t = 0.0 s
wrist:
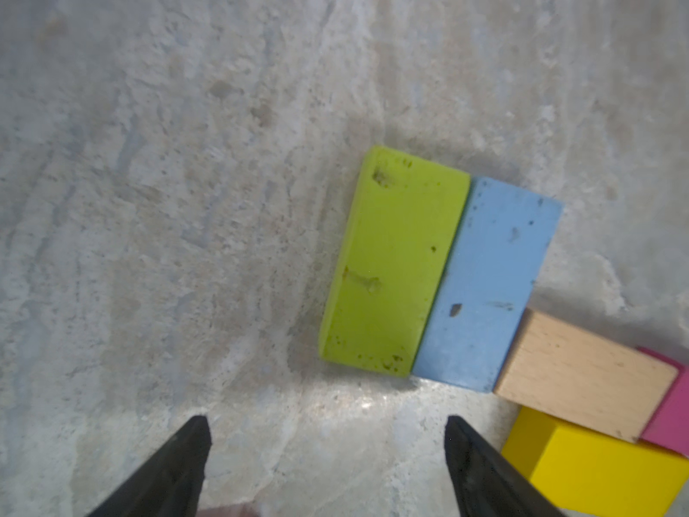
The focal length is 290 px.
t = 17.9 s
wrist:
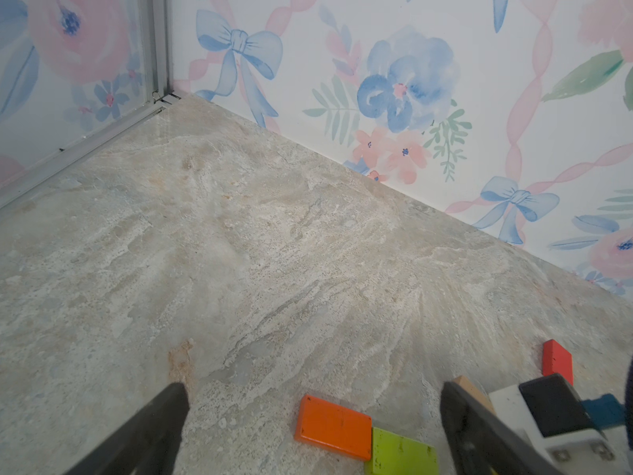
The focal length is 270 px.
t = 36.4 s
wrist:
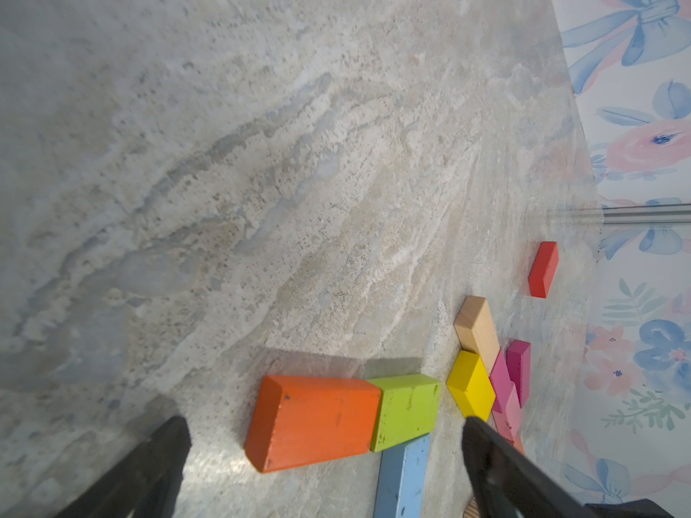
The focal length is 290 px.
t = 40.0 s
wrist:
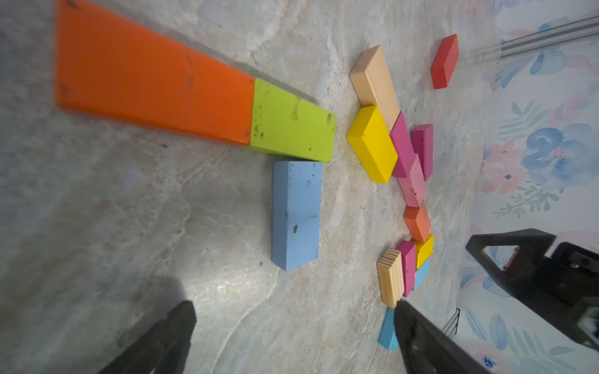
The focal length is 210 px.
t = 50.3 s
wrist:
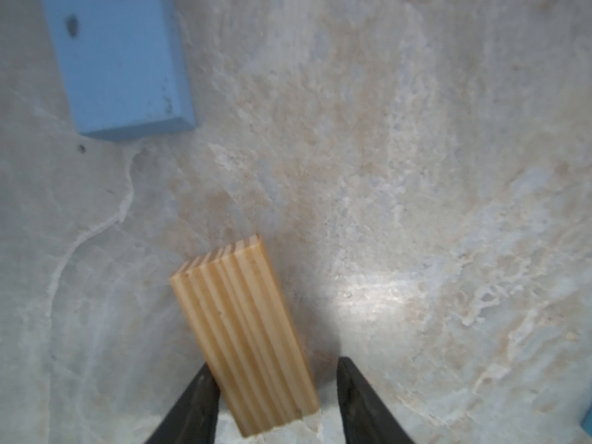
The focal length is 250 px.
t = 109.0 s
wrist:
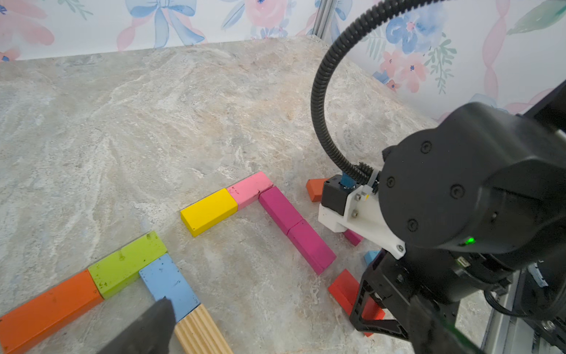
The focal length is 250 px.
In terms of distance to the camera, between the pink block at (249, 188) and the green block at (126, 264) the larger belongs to the pink block.
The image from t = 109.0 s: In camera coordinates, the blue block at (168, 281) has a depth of 0.235 m.
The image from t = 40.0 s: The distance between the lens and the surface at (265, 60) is 0.110 m.
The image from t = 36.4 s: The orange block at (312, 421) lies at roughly 0.111 m from the camera.
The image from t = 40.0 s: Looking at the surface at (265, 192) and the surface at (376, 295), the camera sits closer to the surface at (265, 192).
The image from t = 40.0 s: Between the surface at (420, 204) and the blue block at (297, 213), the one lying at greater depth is the surface at (420, 204).
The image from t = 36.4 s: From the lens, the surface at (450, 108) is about 0.192 m away.
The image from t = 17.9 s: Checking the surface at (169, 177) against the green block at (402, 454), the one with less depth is the green block at (402, 454).
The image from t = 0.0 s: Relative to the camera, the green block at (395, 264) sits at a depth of 0.086 m.
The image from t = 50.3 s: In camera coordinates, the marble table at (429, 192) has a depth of 0.089 m.
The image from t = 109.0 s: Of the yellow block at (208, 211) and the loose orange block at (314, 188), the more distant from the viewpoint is the loose orange block.
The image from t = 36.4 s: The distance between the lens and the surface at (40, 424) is 0.068 m.
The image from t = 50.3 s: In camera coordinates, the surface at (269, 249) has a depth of 0.086 m.
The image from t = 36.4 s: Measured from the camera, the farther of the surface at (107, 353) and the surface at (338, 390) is the surface at (338, 390).
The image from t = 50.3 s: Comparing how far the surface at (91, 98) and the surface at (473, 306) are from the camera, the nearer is the surface at (91, 98).
